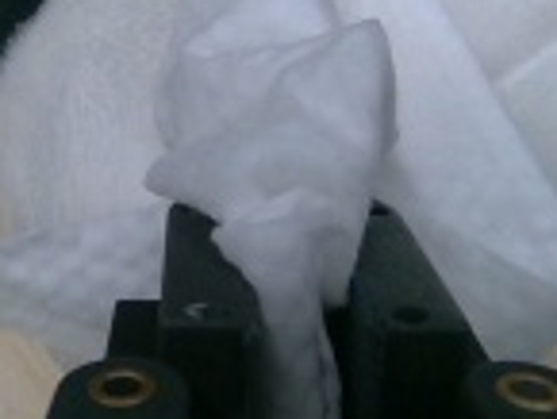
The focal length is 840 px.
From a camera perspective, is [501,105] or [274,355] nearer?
[274,355]

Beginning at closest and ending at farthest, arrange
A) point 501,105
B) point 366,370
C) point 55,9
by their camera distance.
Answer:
point 366,370
point 501,105
point 55,9

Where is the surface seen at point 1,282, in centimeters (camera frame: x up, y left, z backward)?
(-1.0, 3.8, -11.1)

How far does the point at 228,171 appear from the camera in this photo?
0.092 meters

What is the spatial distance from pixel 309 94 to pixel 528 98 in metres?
0.039

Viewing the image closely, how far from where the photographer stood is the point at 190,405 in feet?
0.223

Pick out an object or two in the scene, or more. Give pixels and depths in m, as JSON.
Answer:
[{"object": "crumpled white wipe", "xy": [301, 78], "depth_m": 0.093}]

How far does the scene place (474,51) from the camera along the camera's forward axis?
4.39 inches

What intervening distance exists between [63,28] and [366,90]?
0.240ft

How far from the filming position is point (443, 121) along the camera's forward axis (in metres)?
0.108

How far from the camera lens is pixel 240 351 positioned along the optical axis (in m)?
0.075

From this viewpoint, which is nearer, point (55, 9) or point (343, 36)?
point (343, 36)

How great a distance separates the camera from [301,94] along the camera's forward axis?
9.3 cm

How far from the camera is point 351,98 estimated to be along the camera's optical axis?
3.62 inches

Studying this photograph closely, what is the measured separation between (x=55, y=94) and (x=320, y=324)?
2.93 inches

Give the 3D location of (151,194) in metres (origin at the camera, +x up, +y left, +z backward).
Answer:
(0.002, 0.017, -0.112)

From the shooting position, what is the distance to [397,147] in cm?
10.9
